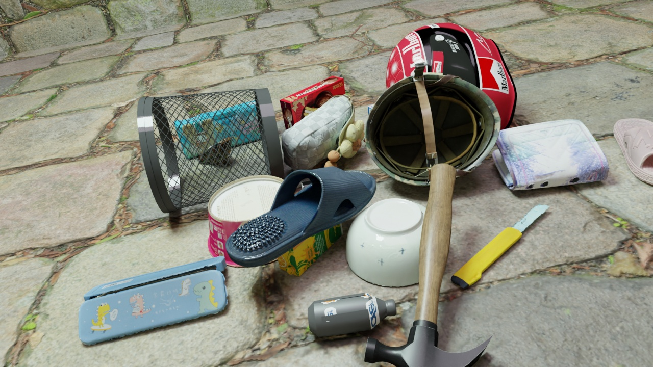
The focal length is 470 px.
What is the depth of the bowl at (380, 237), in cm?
69.4
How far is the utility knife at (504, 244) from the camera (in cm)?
68.4
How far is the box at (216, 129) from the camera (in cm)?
113.1
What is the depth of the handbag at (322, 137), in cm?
94.6
